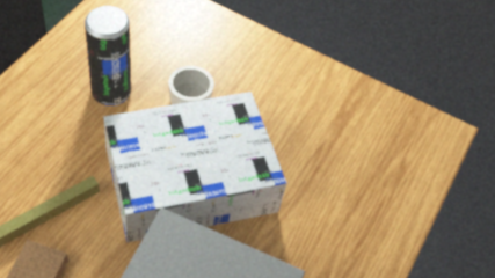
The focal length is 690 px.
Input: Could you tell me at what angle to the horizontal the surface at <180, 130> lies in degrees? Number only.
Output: 0
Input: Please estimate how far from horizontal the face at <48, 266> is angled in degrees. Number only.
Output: 0
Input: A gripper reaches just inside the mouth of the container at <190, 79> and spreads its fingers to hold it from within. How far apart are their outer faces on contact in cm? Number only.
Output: 5
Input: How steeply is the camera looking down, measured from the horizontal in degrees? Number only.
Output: 54
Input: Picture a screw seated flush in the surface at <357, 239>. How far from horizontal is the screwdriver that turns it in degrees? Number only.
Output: 90
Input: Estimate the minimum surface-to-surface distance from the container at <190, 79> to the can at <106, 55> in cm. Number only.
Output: 5
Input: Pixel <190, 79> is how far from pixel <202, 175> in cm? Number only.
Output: 19
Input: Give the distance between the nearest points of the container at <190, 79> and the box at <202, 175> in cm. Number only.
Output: 2
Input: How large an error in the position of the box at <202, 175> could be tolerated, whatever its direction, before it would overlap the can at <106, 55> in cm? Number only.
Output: 6
